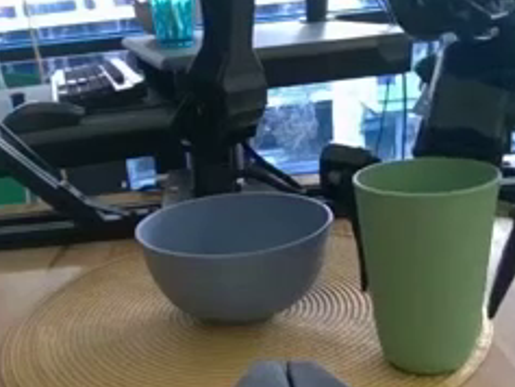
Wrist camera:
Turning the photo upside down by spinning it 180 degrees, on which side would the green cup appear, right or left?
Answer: left
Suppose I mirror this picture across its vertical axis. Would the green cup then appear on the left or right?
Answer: left
